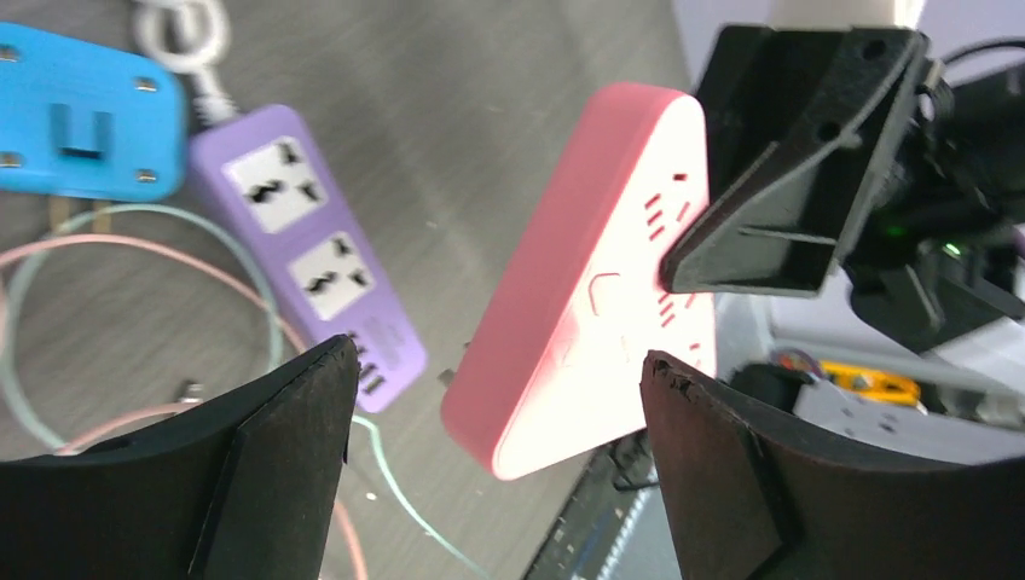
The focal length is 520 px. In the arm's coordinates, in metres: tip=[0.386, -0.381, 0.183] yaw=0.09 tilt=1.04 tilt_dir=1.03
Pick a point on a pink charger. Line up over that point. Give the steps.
Pink charger: at (543, 398)
Going straight down, the gripper lands at: (295, 310)
Error right in the picture ≈ 0.019 m
Error up in the picture ≈ -0.016 m
Picture right, in the arm's axes = (cos(yaw), sin(yaw)) = (cos(0.09), sin(0.09)) = (0.996, 0.090)
Picture up, in the arm's axes = (-sin(yaw), cos(yaw)) = (-0.090, 0.996)
Move = error right * picture right + error up * picture up = 0.019 * (0.996, 0.090) + (-0.016) * (-0.090, 0.996) = (0.020, -0.014) m
Goal = tip + move = (0.386, -0.381) + (0.020, -0.014) = (0.406, -0.395) m
Distance to move = sqrt(0.020^2 + (-0.014)^2) = 0.024 m
Lined up to begin with (within 0.02 m)? 0.024 >= 0.02, so no
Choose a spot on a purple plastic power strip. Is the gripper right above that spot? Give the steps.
Purple plastic power strip: at (261, 174)
Going straight down, the gripper lands at: (295, 310)
Error right in the picture ≈ -0.015 m
Error up in the picture ≈ 0.062 m
Picture right, in the arm's axes = (cos(yaw), sin(yaw)) = (cos(0.09), sin(0.09)) = (0.996, 0.090)
Picture up, in the arm's axes = (-sin(yaw), cos(yaw)) = (-0.090, 0.996)
Move = error right * picture right + error up * picture up = -0.015 * (0.996, 0.090) + 0.062 * (-0.090, 0.996) = (-0.021, 0.060) m
Goal = tip + move = (0.386, -0.381) + (-0.021, 0.060) = (0.365, -0.321) m
Distance to move = sqrt((-0.021)^2 + 0.060^2) = 0.064 m
Lined up (within 0.02 m)? 0.064 >= 0.02, so no
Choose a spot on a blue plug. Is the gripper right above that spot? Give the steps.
Blue plug: at (91, 99)
Going straight down, the gripper lands at: (295, 310)
Error right in the picture ≈ -0.070 m
Error up in the picture ≈ 0.085 m
Picture right, in the arm's axes = (cos(yaw), sin(yaw)) = (cos(0.09), sin(0.09)) = (0.996, 0.090)
Picture up, in the arm's axes = (-sin(yaw), cos(yaw)) = (-0.090, 0.996)
Move = error right * picture right + error up * picture up = -0.070 * (0.996, 0.090) + 0.085 * (-0.090, 0.996) = (-0.077, 0.078) m
Goal = tip + move = (0.386, -0.381) + (-0.077, 0.078) = (0.309, -0.303) m
Distance to move = sqrt((-0.077)^2 + 0.078^2) = 0.110 m
Lined up (within 0.02 m)? 0.110 >= 0.02, so no
